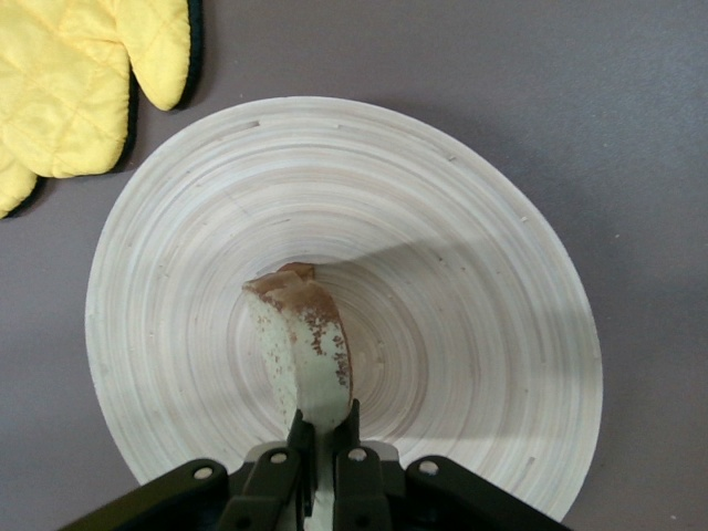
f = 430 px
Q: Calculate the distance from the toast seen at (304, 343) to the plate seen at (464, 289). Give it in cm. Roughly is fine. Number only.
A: 12
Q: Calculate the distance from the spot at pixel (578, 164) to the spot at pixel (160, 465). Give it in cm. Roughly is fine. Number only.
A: 33
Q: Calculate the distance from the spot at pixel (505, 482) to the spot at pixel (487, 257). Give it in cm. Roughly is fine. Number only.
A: 13
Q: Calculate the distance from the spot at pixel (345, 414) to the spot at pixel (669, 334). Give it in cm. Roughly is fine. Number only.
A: 19
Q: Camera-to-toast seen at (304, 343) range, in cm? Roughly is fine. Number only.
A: 13
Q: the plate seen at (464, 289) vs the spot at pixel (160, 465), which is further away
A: spot at pixel (160, 465)
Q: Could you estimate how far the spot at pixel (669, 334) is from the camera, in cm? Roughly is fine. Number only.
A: 22
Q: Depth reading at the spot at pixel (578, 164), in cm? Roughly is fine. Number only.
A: 22
